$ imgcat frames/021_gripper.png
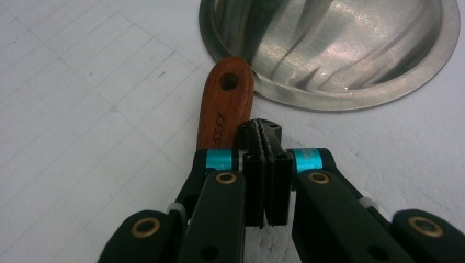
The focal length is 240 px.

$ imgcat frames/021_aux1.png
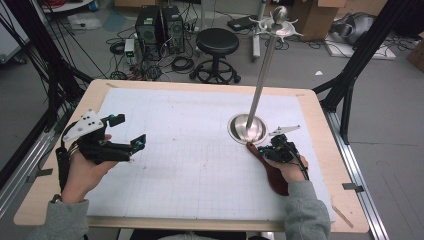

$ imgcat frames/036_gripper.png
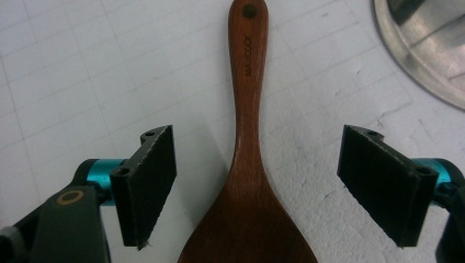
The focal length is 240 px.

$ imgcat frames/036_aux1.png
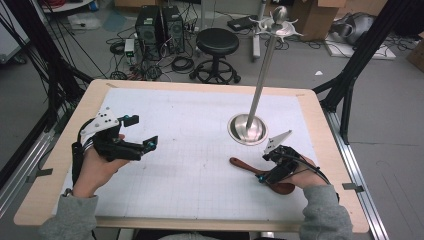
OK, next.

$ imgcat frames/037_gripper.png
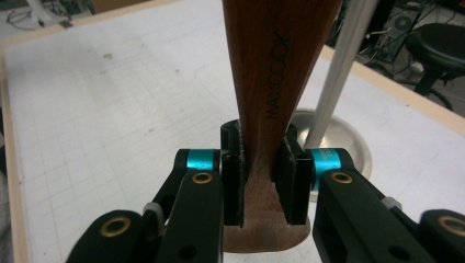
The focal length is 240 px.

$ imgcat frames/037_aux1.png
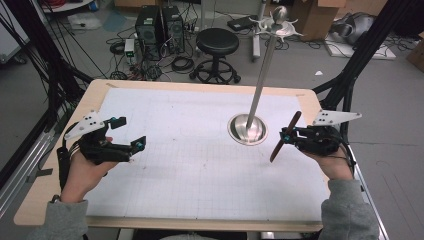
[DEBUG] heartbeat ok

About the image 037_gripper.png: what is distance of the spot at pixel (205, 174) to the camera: Along the camera's viewing axis, the spot at pixel (205, 174) is 0.069 m out.
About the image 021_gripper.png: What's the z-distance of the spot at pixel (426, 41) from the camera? The spot at pixel (426, 41) sits 0.122 m from the camera.
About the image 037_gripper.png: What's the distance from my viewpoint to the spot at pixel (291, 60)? The distance between the lens and the spot at pixel (291, 60) is 0.062 m.
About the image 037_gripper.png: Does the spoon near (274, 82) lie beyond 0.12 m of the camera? no
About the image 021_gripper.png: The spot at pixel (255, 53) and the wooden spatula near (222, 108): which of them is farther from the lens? Of the pair the spot at pixel (255, 53) and the wooden spatula near (222, 108), the one farther out is the spot at pixel (255, 53).
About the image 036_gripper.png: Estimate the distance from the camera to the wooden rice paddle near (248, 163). In camera coordinates, the wooden rice paddle near (248, 163) has a depth of 0.122 m.
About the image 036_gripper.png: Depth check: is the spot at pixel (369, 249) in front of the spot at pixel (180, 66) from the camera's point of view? yes
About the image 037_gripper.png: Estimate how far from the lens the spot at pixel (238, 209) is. The range from the camera to the spot at pixel (238, 209) is 0.080 m.
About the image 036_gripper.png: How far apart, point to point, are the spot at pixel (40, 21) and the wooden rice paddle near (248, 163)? The straight-line distance between the spot at pixel (40, 21) and the wooden rice paddle near (248, 163) is 0.165 m.
